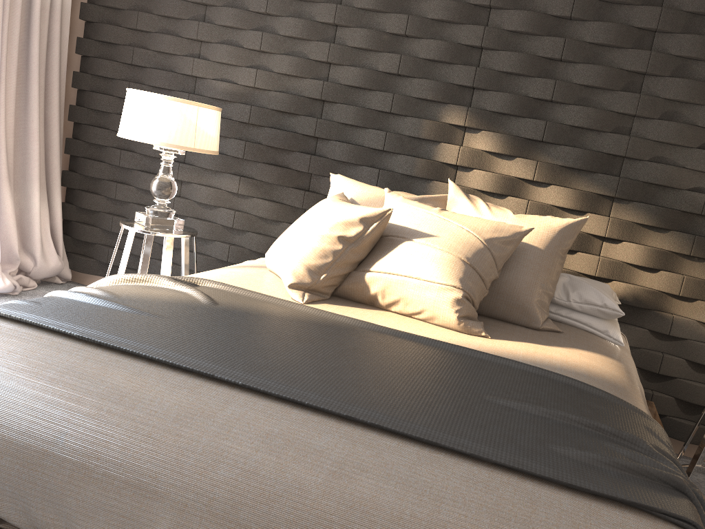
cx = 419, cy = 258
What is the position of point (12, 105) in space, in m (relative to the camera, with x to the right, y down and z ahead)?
(-2.21, -0.83, 3.30)

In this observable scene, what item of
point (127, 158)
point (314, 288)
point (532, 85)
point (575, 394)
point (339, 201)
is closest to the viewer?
point (575, 394)

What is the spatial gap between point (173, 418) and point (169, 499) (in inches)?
6.6

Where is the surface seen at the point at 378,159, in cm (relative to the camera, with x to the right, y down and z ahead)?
(-22, -53, 325)

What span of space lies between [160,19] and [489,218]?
235 centimetres

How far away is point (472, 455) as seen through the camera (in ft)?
4.07

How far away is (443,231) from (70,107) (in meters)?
2.73

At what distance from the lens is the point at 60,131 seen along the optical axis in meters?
3.65

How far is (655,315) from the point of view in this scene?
296 cm

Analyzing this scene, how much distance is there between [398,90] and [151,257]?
1795mm

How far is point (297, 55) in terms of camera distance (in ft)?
10.8

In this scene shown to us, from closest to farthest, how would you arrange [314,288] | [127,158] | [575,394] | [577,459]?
[577,459] → [575,394] → [314,288] → [127,158]

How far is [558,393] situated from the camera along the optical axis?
1646 mm

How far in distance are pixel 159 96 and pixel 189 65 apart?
79 centimetres

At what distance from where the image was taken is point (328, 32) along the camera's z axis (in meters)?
3.25

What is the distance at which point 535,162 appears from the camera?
302 centimetres

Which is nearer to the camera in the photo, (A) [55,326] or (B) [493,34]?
(A) [55,326]

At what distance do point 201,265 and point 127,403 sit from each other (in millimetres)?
2381

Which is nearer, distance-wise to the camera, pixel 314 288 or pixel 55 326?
pixel 55 326

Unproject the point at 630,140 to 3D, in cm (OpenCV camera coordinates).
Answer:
(101, -57, 290)

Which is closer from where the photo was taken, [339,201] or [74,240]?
[339,201]

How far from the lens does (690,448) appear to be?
3.06 meters

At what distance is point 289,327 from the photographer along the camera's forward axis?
68.3 inches
